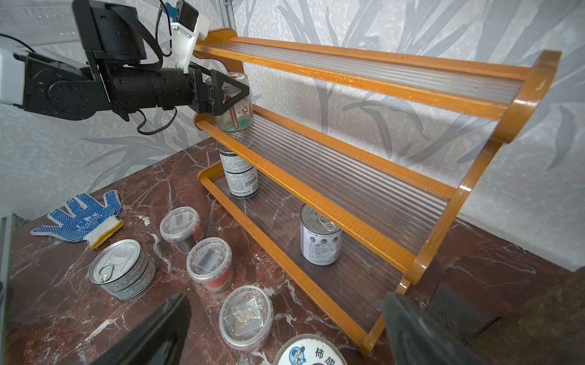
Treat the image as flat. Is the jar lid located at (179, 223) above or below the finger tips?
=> above
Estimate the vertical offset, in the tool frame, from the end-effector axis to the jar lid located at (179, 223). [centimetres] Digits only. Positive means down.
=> 15.1
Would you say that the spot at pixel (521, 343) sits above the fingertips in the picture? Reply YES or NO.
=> NO
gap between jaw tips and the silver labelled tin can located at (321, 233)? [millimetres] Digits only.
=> 219
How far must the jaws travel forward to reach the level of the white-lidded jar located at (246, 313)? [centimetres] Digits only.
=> 10.9
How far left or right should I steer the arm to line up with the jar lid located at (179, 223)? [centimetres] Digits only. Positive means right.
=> -20.4
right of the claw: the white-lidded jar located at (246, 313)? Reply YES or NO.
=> NO
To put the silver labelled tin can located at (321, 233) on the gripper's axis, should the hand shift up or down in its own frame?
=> down
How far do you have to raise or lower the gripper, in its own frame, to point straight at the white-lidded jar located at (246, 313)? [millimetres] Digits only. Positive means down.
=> 178
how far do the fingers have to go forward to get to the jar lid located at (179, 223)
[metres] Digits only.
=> 0.254
